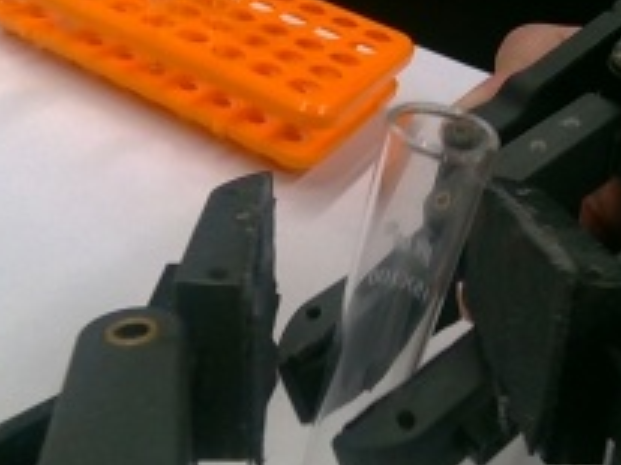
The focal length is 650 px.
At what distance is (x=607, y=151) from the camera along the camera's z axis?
14.8 cm

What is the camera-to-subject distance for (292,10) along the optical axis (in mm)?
382

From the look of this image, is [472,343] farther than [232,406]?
Yes

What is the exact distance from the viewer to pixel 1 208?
0.28m

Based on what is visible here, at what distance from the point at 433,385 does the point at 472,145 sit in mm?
40

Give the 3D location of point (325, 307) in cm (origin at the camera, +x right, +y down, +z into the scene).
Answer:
(0.3, 1.4, 12.3)

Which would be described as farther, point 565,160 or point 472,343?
point 565,160

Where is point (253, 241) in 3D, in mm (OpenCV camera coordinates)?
(-8, 1, 87)

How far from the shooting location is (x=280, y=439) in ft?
0.73

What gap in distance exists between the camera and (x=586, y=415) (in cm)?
7.8

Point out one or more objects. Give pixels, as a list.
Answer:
- clear tube [388,310]

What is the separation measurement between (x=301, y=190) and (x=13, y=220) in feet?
0.44

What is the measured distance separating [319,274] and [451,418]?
186 millimetres

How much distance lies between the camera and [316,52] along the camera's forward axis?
0.34 m

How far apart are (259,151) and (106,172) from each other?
75mm

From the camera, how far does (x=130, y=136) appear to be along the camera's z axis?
338 millimetres

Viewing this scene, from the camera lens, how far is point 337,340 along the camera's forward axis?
0.11 meters

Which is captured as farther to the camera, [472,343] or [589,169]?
[589,169]
